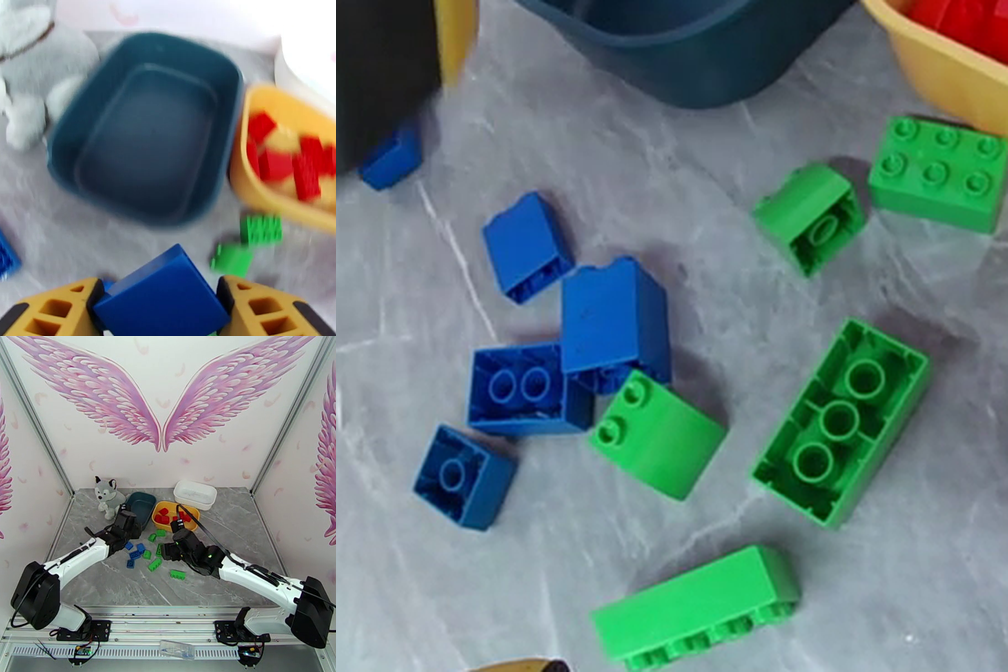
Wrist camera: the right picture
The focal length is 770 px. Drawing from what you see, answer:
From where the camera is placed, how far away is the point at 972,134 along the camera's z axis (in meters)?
0.26

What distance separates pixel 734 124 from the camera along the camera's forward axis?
0.32 m

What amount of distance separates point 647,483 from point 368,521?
6.29 inches

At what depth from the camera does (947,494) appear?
0.24 meters

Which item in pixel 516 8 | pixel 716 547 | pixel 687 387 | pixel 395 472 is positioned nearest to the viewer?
pixel 716 547

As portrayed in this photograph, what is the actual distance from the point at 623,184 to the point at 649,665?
200 mm

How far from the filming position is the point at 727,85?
0.30 m

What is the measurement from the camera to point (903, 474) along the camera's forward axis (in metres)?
0.25

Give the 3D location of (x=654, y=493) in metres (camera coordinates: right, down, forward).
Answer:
(-0.007, 0.058, 0.284)

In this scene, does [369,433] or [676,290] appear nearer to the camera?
[676,290]

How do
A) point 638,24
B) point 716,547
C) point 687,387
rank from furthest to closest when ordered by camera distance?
point 638,24 > point 687,387 > point 716,547

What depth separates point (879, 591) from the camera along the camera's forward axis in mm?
241

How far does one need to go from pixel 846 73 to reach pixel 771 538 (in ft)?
0.64

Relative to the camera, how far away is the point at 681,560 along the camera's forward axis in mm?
272

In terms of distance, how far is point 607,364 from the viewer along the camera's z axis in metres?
0.27

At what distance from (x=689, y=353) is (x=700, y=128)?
103mm

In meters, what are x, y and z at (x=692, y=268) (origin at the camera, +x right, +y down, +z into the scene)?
(0.008, -0.027, 0.309)

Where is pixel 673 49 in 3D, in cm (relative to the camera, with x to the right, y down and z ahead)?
(-0.2, -10.6, 27.3)

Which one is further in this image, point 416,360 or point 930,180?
point 416,360

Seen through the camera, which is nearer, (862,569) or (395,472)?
(862,569)

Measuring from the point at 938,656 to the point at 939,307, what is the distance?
123 mm

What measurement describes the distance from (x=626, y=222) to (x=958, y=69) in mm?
154

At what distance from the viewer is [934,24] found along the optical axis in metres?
0.26
